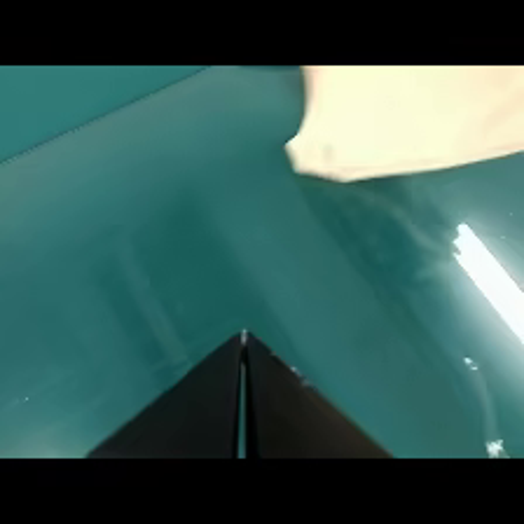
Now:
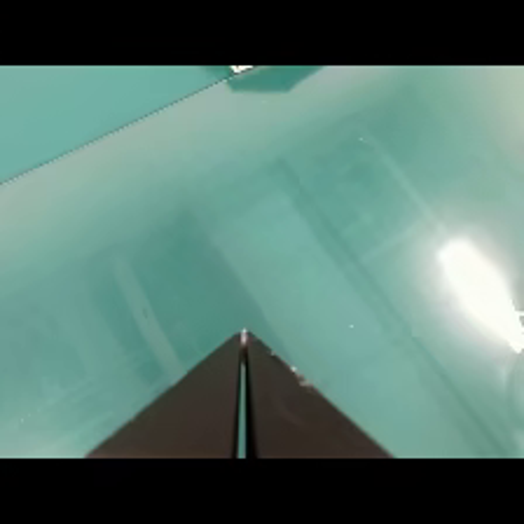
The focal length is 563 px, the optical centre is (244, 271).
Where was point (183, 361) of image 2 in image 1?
[184, 344]
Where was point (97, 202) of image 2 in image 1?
[98, 182]
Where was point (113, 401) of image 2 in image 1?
[113, 383]
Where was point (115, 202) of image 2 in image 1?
[117, 183]
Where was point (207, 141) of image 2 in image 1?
[210, 123]
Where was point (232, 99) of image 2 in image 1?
[237, 80]
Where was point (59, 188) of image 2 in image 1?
[61, 167]
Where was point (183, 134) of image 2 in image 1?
[187, 115]
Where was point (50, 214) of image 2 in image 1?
[51, 193]
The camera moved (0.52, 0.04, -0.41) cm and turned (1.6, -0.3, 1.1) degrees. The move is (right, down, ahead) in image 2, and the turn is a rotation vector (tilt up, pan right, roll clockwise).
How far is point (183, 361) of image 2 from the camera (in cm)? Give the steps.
Same point in image 1: (184, 344)
Lens distortion: small
Corrected for the turn = (184, 344) rotated by (-1.6, 0.3, -1.1) degrees = (188, 361)
Shift in x = 188 - 183 = 5 px, too small to triangulate
Depth by eye ~ 56.0 cm
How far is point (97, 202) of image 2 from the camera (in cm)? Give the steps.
Same point in image 1: (98, 182)
Lens distortion: small
Corrected for the turn = (98, 182) rotated by (-1.6, 0.3, -1.1) degrees = (100, 201)
Shift in x = 100 - 97 = 3 px, too small to triangulate
Depth by eye ~ 63.2 cm
